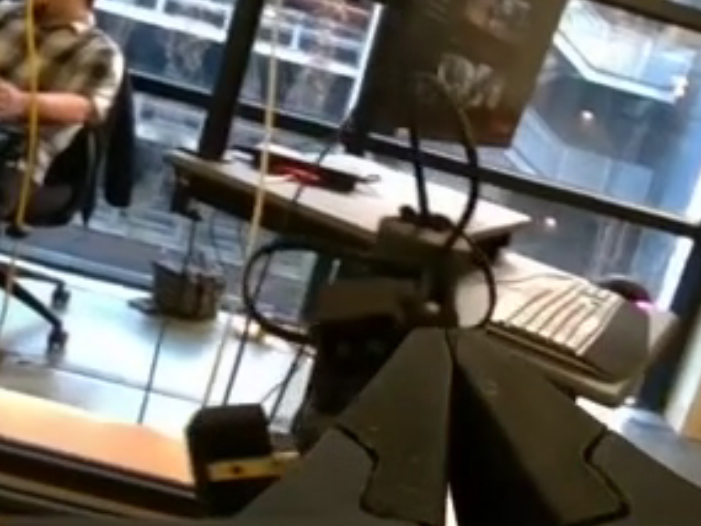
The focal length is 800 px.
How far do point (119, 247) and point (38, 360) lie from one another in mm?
810

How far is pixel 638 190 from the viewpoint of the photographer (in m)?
3.416

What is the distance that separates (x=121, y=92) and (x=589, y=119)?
1907 millimetres

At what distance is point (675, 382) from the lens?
11.398 ft

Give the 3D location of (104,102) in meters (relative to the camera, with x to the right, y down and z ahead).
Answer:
(-0.785, -0.517, 2.538)

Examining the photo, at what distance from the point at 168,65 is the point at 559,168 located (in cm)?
171.1

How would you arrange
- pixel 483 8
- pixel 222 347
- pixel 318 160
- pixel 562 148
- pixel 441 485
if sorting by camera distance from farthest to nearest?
pixel 562 148
pixel 222 347
pixel 318 160
pixel 483 8
pixel 441 485

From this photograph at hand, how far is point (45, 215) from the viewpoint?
2593 mm

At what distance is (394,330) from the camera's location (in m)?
0.414

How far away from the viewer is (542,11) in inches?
57.05

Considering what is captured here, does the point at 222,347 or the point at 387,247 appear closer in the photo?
the point at 387,247

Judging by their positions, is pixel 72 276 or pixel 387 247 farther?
pixel 72 276

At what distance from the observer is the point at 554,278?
1.387 meters

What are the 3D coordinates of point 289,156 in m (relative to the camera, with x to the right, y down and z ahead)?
(-0.105, -0.185, 1.368)

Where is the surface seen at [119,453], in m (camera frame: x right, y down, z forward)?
(-0.193, 0.159, 0.678)

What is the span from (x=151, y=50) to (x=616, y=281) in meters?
2.387

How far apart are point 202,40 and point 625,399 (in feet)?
8.853

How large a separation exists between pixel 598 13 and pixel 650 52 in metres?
0.277

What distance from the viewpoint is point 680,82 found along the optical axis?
3296 mm

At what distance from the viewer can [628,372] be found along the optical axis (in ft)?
3.390

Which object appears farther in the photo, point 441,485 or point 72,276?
point 72,276

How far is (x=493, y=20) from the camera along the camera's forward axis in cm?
128.5

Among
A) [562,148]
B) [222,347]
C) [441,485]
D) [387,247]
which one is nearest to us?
[441,485]
